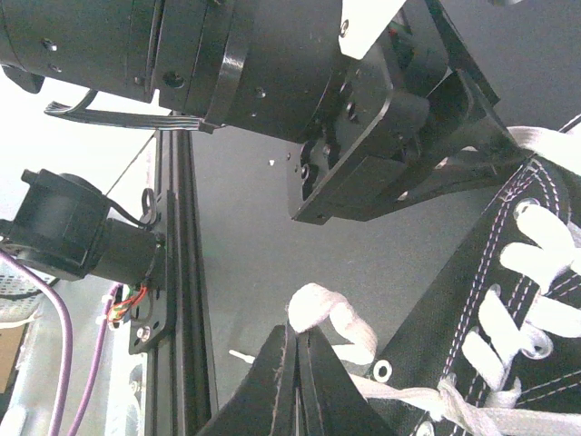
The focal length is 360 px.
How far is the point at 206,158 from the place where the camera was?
43.6 cm

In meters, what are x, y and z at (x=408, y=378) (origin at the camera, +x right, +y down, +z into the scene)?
(0.046, 0.061, 0.135)

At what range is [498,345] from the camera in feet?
0.35

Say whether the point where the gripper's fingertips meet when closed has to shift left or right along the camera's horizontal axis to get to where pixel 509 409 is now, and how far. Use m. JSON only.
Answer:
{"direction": "right", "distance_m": 0.061}

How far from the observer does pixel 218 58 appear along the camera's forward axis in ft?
0.34

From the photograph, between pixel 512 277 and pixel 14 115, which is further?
pixel 14 115

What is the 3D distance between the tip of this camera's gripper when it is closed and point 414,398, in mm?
50

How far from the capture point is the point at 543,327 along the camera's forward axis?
107 millimetres

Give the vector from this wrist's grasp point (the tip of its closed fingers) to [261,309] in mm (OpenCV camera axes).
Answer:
(-21, 32, 164)

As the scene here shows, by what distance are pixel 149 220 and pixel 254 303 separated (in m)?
0.23

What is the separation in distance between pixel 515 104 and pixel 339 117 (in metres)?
0.13

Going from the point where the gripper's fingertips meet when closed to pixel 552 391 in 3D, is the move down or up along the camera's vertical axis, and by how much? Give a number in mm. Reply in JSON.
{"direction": "down", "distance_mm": 21}

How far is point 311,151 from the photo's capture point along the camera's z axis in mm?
133

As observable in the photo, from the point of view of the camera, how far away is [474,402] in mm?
103

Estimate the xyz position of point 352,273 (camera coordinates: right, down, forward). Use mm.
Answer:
(40, 33, 215)

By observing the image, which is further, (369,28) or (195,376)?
(195,376)

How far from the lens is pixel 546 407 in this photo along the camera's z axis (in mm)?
111

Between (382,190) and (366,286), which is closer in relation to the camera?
(382,190)

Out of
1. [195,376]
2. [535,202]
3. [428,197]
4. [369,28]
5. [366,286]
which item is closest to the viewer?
[369,28]

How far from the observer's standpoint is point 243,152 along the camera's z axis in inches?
14.71

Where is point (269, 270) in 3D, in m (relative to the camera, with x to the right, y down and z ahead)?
(-0.013, 0.039, 0.270)

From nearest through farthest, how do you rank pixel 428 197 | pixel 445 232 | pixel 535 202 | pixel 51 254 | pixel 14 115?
pixel 535 202 < pixel 428 197 < pixel 445 232 < pixel 51 254 < pixel 14 115

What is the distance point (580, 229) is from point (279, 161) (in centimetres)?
23.7

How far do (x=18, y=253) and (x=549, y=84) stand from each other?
1.299 ft

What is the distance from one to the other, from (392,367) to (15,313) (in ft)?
2.65

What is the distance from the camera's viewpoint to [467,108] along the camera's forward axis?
10.2 cm
